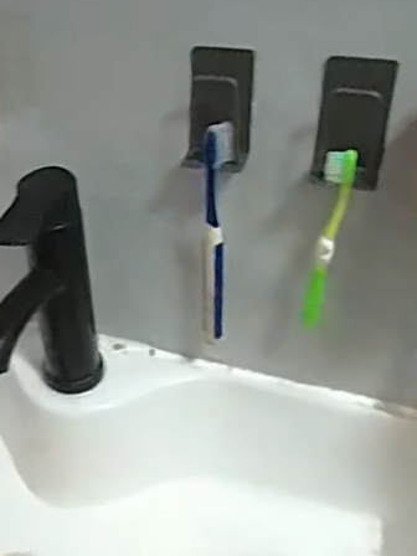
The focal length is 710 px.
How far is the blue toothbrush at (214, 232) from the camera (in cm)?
50.2
